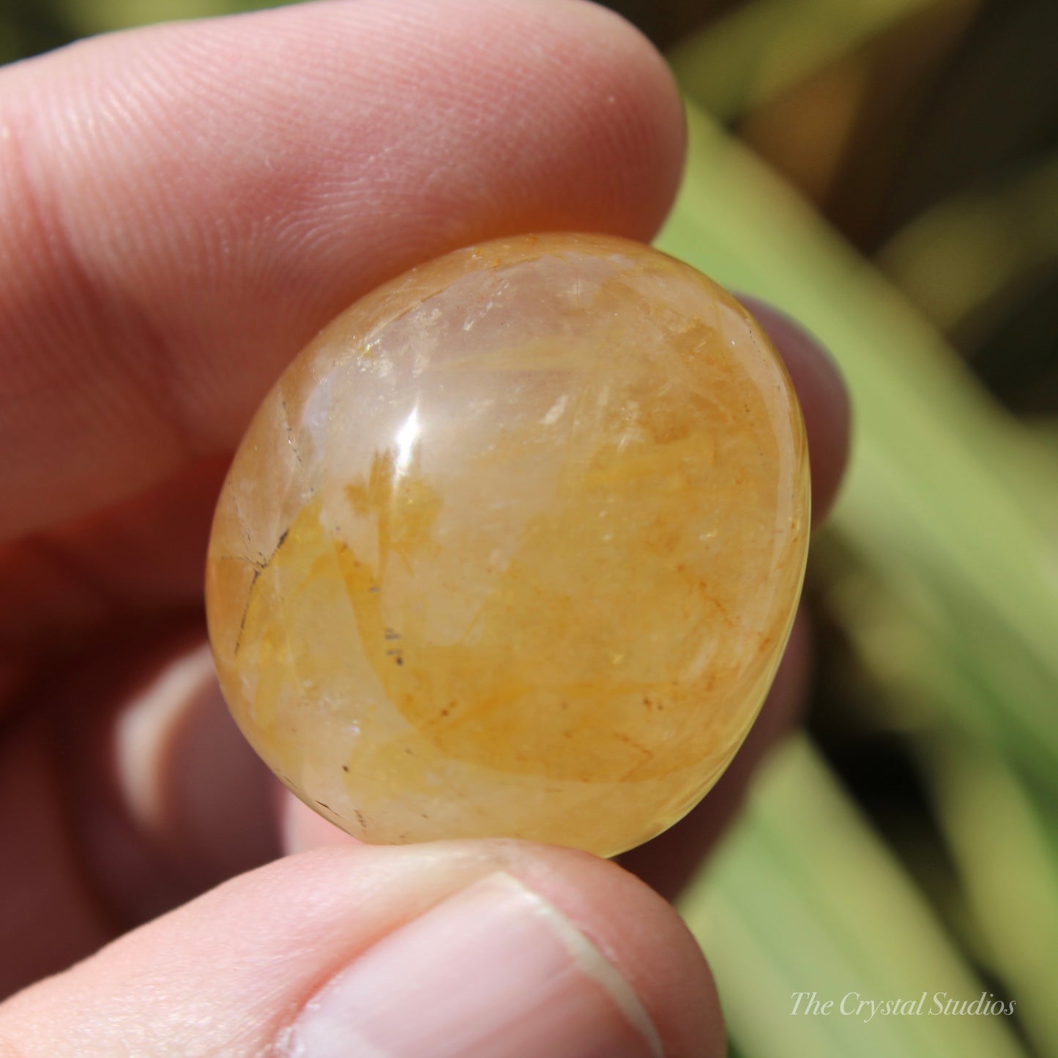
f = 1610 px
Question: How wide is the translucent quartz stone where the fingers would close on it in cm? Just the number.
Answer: 2.8

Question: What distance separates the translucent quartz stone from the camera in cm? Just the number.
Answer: 6.7

